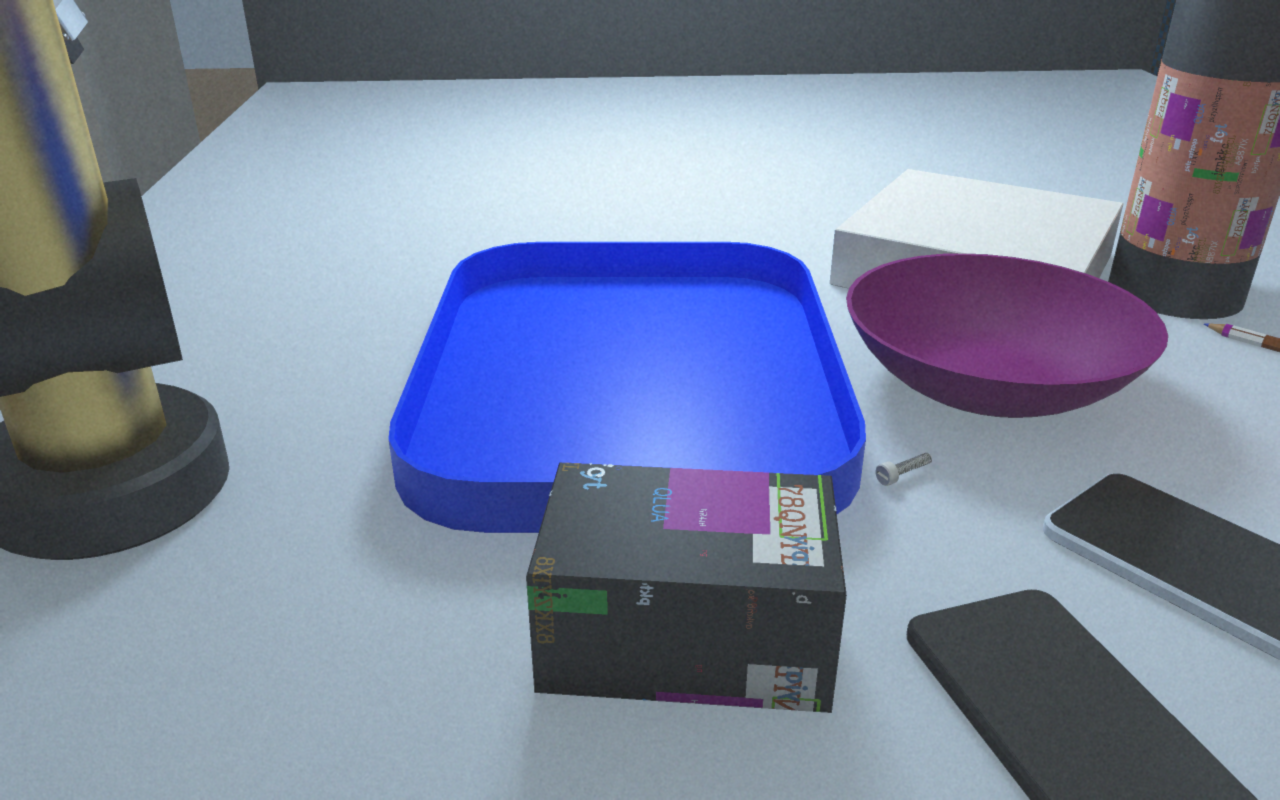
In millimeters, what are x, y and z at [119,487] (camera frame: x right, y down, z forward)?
(-232, 39, 460)

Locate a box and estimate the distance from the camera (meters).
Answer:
(688, 587), 0.364 meters

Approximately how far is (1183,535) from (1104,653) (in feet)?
0.33

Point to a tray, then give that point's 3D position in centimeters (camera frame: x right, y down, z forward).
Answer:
(619, 375), at (-1.2, -1.5, 61.5)

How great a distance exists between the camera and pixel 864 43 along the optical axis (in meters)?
1.31

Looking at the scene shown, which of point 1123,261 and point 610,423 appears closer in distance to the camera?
point 610,423

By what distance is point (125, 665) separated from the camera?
0.41m

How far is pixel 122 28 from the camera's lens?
66.47 inches

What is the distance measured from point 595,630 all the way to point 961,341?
0.37 m

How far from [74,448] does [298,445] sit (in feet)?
0.38

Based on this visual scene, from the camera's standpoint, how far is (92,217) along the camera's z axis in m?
0.42

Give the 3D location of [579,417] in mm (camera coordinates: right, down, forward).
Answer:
(-34, 10, 573)

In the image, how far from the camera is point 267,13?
1249 mm

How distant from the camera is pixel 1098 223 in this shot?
72.6 centimetres

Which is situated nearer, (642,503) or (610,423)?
(642,503)

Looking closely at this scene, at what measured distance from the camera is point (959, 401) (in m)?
0.55

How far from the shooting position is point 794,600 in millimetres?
363

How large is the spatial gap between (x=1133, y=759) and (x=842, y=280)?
0.43 meters

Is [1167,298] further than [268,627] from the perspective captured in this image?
Yes
